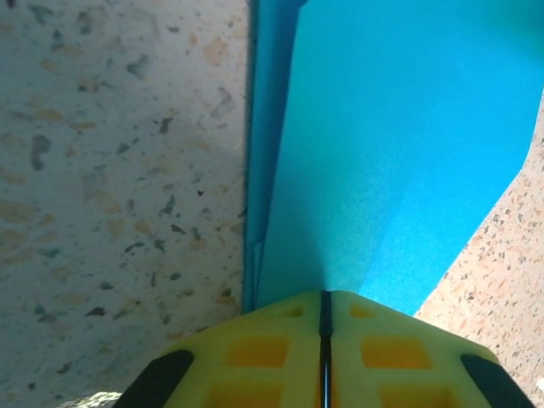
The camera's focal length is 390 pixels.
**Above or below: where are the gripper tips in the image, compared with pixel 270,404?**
Above

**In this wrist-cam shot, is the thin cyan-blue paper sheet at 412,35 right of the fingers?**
Yes

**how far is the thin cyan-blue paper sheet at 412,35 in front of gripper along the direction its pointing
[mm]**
20

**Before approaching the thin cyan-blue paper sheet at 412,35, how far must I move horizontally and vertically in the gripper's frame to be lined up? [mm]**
18 to the right, then 60 up

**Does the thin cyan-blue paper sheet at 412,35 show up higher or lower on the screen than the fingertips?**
Higher

